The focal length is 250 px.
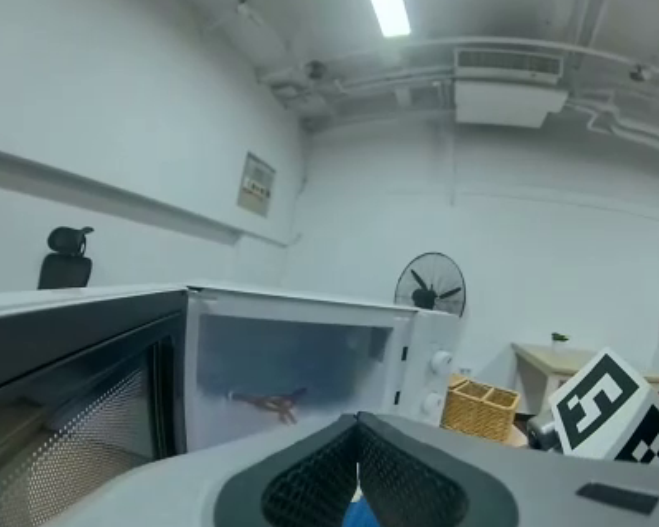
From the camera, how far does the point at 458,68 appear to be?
5.365 feet

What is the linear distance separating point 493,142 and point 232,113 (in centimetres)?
252.7

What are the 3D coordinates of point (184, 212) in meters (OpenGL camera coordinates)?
(-1.155, 0.423, -1.866)

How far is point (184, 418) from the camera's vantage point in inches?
9.27

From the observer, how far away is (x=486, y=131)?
2.20 metres

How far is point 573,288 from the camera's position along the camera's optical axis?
65.43 inches

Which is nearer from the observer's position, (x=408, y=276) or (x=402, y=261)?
(x=408, y=276)

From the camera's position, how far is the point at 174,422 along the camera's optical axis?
0.682ft

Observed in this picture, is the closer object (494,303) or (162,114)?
(162,114)

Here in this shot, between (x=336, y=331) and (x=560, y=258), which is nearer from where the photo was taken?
(x=336, y=331)

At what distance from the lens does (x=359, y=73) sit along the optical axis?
7.311ft

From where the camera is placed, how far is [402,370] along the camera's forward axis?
0.39m

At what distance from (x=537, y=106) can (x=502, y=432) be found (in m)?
2.61

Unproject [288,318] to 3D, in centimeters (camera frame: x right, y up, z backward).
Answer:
(-5.3, -6.8, -31.0)

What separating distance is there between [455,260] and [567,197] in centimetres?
130.0

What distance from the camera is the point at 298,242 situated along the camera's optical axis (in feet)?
9.68

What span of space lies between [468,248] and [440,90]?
1.64m

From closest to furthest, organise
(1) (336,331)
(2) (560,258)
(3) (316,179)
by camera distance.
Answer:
1. (1) (336,331)
2. (2) (560,258)
3. (3) (316,179)

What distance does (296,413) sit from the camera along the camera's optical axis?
0.41 meters

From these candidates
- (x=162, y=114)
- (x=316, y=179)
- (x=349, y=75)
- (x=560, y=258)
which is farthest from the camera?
(x=316, y=179)

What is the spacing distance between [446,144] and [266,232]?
6.954ft

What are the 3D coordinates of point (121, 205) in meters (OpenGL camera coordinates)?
(-1.430, 0.425, -1.469)

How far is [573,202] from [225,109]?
10.834 feet
